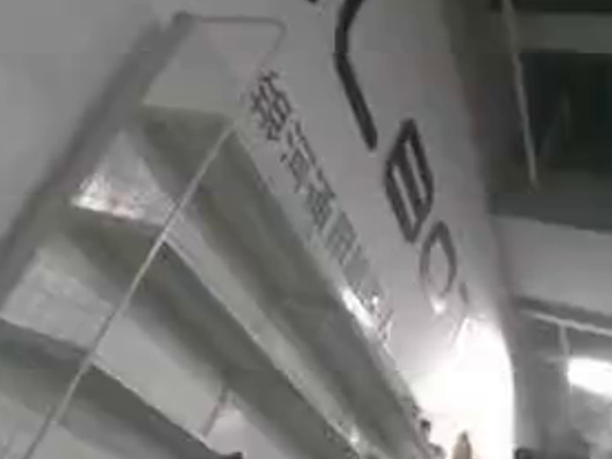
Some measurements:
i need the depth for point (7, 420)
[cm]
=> 125.8 centimetres
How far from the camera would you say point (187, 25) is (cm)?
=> 143.7 centimetres
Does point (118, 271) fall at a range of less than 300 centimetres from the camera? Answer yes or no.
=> Yes
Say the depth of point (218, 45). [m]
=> 1.437 metres
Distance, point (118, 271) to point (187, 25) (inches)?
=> 19.6 inches
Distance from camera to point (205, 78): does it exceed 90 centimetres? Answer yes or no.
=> Yes
